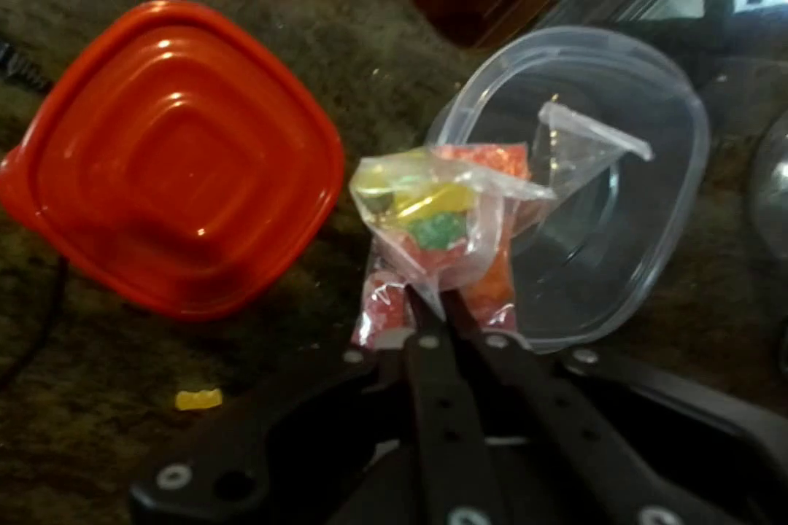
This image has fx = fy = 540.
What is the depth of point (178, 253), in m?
0.32
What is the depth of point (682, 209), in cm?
29.1
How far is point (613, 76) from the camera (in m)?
0.26
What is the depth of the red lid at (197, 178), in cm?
28.4
